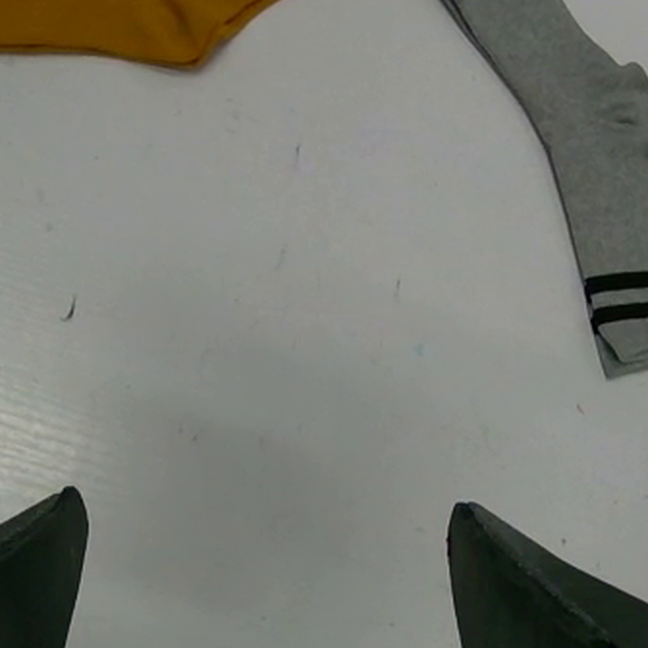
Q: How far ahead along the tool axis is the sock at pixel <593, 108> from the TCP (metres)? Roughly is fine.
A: About 0.36 m along the axis.
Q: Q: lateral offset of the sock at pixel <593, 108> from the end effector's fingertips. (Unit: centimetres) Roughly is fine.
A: 18 cm right to line up with the sock at pixel <593, 108>.
